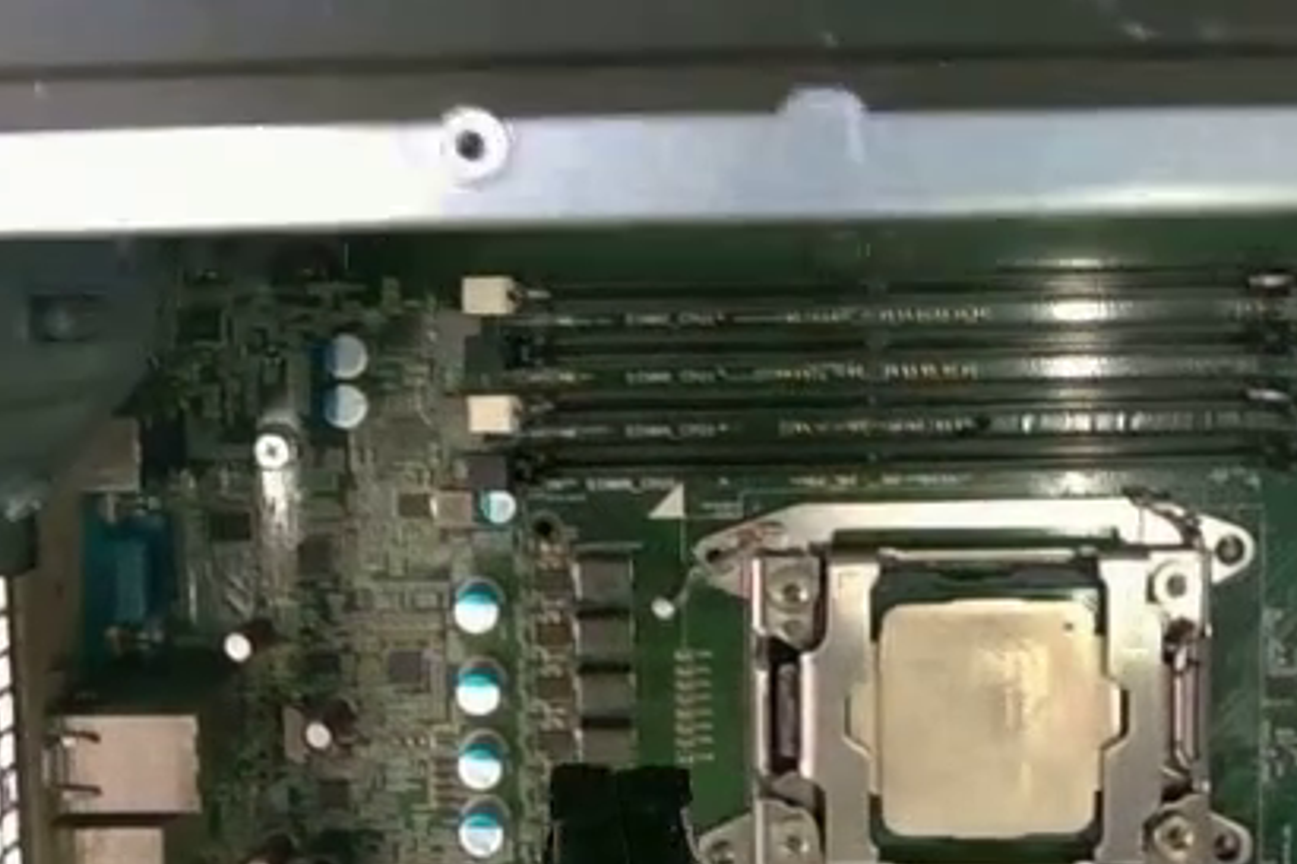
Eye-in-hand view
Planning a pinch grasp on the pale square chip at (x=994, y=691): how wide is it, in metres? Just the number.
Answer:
0.044
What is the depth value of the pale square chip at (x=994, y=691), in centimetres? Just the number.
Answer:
22.3
